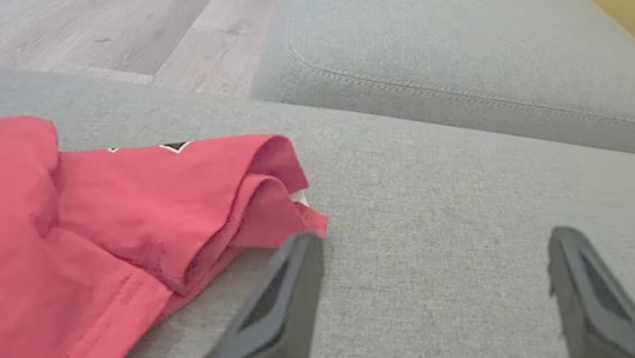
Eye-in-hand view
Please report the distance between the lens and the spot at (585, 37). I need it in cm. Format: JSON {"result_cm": 72.6}
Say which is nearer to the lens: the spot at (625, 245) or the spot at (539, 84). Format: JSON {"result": "spot at (625, 245)"}
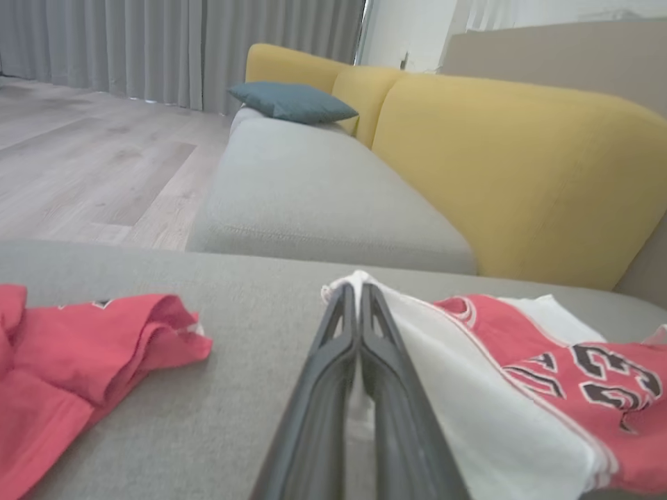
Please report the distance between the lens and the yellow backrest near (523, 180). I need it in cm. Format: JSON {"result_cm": 65.2}
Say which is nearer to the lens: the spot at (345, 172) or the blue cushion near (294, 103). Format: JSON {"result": "spot at (345, 172)"}
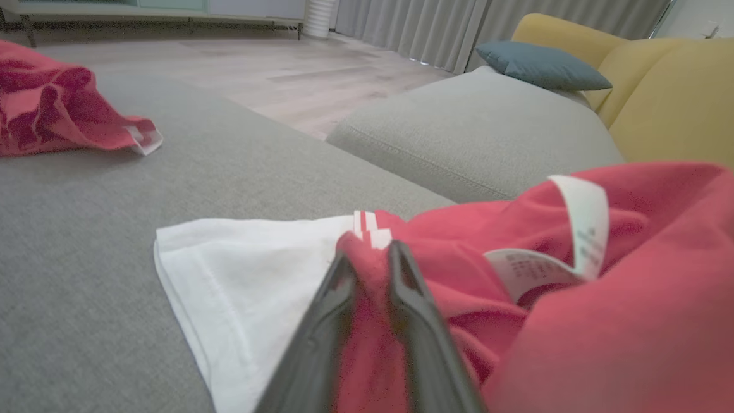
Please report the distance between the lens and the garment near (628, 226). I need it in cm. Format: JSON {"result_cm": 10.2}
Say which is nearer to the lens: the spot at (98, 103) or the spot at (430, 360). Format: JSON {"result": "spot at (430, 360)"}
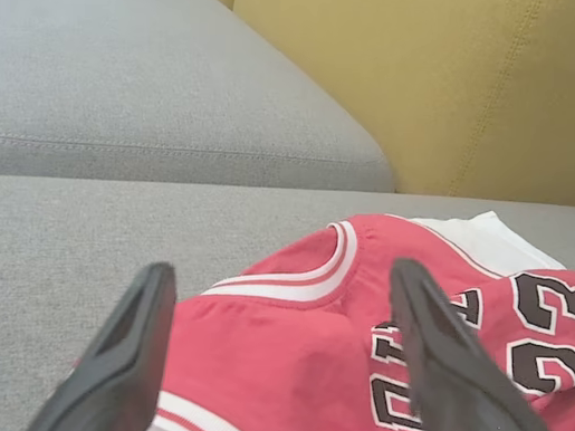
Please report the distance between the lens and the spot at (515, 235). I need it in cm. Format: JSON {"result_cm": 47.4}
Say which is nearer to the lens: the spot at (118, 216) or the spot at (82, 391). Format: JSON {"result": "spot at (82, 391)"}
